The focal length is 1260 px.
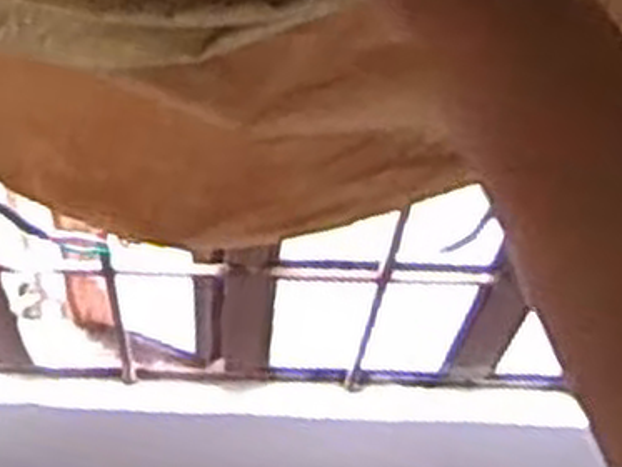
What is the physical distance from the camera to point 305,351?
59.54 inches

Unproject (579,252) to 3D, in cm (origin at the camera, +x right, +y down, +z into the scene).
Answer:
(6.2, 0.5, 30.8)

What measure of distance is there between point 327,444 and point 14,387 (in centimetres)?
49.3

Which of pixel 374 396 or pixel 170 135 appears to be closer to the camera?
pixel 170 135

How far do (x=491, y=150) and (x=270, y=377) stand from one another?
1229 millimetres

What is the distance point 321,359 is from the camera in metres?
1.51

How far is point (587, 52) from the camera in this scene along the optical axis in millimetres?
303

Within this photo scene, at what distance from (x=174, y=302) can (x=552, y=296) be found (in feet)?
3.98

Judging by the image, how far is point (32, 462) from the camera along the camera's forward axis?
73.56 inches

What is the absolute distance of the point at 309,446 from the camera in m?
1.86

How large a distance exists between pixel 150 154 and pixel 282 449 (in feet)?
4.30

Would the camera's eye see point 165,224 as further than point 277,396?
No

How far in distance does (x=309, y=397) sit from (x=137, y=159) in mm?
971

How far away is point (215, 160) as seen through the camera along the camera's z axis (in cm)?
59.3

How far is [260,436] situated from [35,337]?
0.45m

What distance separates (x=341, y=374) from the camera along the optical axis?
59.92 inches

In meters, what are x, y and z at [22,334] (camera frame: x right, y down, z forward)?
(-0.354, 0.124, 1.522)

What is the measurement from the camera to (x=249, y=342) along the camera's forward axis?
150.4 cm

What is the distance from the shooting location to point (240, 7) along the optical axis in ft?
1.38

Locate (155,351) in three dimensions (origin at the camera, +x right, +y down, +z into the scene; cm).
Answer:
(-18.9, 14.4, 152.9)
